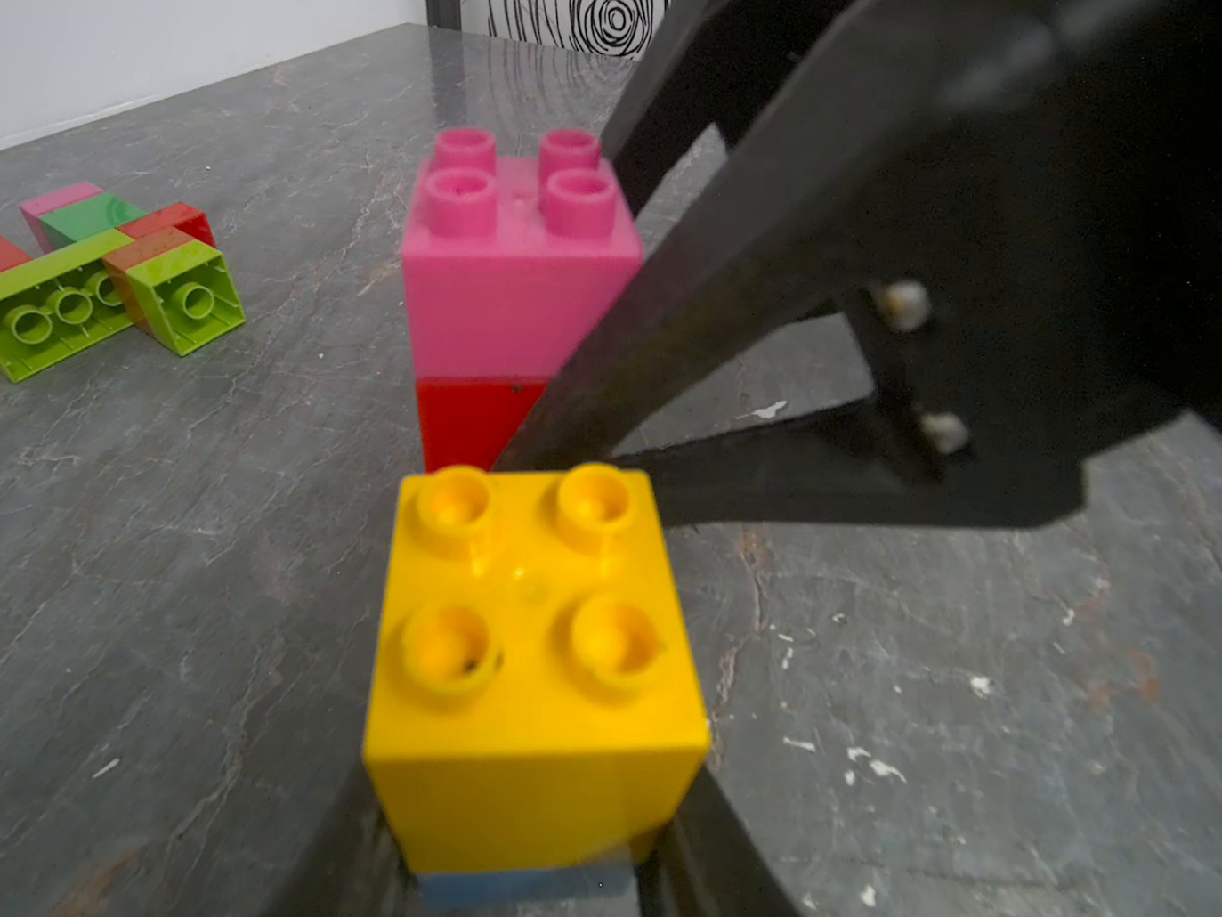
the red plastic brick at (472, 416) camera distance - 0.09 metres.
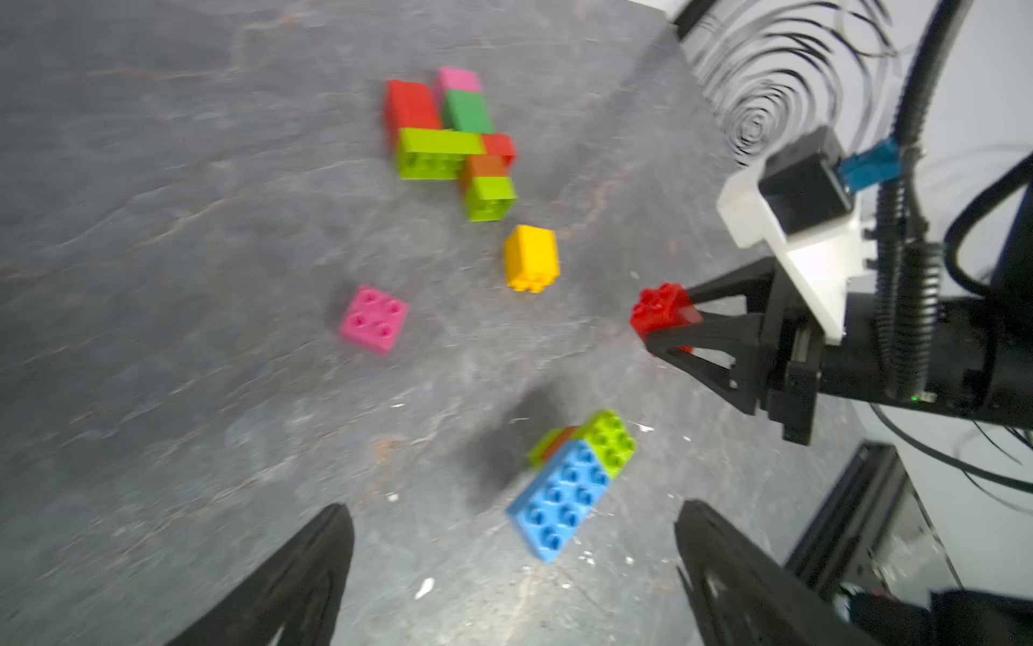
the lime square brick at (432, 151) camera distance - 0.28 metres.
